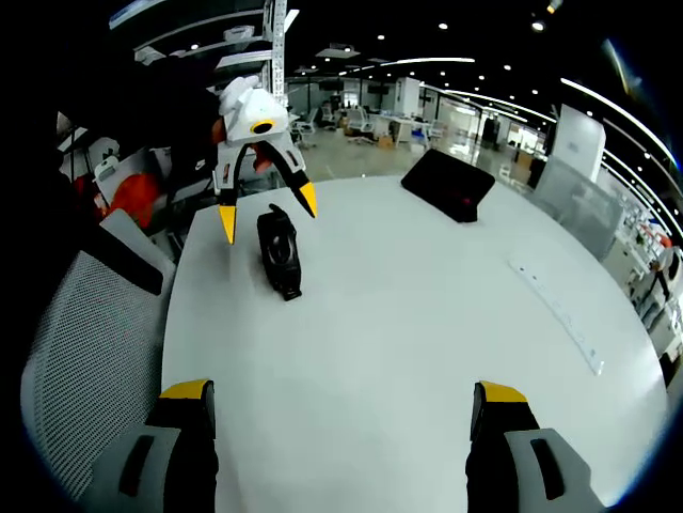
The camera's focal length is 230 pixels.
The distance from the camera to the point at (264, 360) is 221 millimetres.
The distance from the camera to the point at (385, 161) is 3056 millimetres.
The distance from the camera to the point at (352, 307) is 279 millimetres.
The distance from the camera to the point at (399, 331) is 254 millimetres.
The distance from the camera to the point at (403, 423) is 176 millimetres.
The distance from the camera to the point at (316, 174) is 2507 millimetres.
